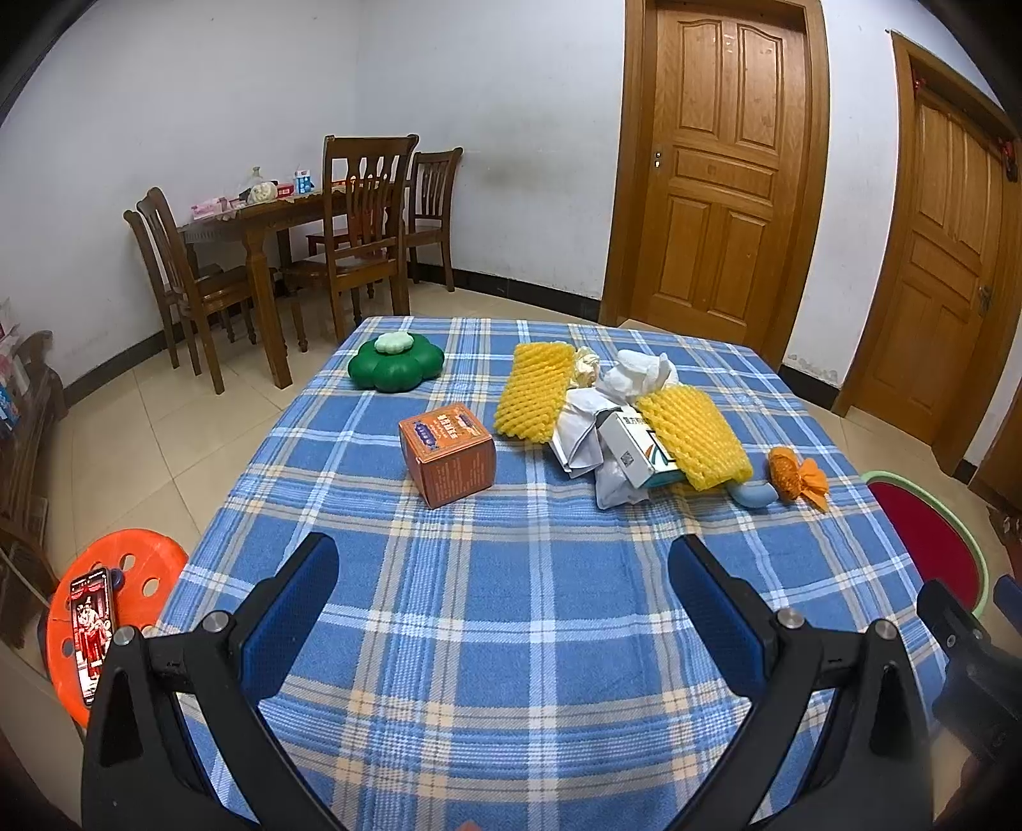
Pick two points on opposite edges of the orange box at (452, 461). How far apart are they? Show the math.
Actual size ≈ 6.0 cm
Edges: (434, 409), (465, 495)
Size in the image = √((465 − 434)² + (495 − 409)²) = 91 px
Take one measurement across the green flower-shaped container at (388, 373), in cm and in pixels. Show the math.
Actual size ≈ 9.5 cm
Edges: (348, 370), (444, 358)
Size in the image = √((444 − 348)² + (370 − 358)²) = 97 px
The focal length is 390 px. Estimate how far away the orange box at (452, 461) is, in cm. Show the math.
Distance from the camera = focal length × actual size / size in the image = 390 × 6.0 / 91 = 25.7 cm
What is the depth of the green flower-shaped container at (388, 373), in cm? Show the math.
Distance from the camera = focal length × actual size / size in the image = 390 × 9.5 / 97 = 38.2 cm
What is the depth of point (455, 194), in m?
2.08
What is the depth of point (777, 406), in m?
0.37
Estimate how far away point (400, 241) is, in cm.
145.4
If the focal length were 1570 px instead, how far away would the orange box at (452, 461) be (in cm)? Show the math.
Distance from the camera = focal length × actual size / size in the image = 1570 × 6.0 / 91 = 103.5 cm
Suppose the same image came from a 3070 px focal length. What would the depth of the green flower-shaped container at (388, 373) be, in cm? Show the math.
Distance from the camera = focal length × actual size / size in the image = 3070 × 9.5 / 97 = 300.7 cm
